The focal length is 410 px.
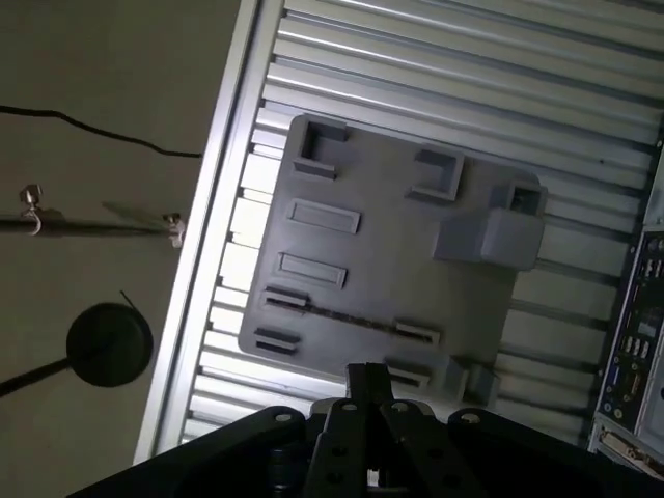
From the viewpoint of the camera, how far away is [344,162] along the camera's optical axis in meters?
0.35

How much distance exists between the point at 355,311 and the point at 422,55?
0.23 metres

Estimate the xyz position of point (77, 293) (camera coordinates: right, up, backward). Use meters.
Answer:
(-0.731, -0.114, -1.163)

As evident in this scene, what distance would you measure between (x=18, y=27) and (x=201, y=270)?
1.30 metres

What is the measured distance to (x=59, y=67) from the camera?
3.803ft

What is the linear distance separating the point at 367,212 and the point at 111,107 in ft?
3.65

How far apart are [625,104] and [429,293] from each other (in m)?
0.24

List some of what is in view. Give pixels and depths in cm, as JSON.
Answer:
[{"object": "grey fixture tray", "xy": [385, 260], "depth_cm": 34.6}, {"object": "tall post", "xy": [488, 237], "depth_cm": 21.1}]

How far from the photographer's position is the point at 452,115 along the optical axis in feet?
1.15

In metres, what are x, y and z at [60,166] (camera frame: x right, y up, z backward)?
(-0.779, 0.249, -1.162)

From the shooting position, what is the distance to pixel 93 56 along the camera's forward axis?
3.790 feet

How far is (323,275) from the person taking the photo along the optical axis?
1.113ft

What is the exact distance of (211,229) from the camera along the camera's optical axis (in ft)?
1.16

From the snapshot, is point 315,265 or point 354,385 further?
point 315,265

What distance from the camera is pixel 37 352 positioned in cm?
116.8

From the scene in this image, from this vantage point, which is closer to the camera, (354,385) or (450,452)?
(450,452)

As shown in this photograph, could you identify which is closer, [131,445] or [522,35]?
[522,35]

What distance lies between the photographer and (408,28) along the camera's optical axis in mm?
350
